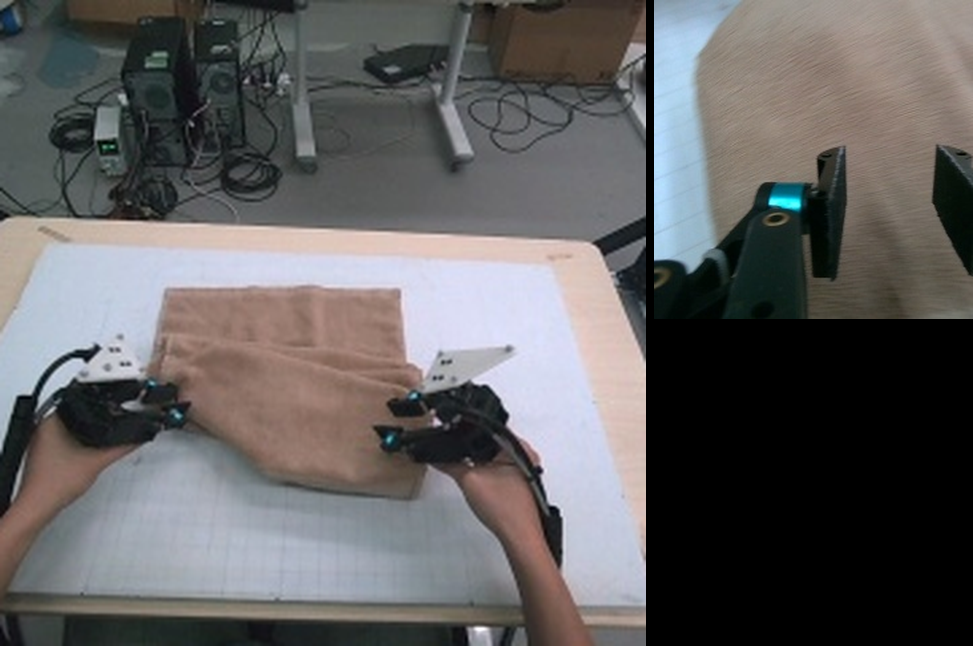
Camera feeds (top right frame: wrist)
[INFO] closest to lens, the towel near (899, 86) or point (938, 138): Point (938, 138).
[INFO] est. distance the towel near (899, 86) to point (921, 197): 9.1 cm.
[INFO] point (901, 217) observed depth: 16.4 cm.
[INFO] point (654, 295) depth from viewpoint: 5.4 cm.
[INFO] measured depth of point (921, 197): 16.8 cm.
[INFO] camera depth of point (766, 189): 8.3 cm.
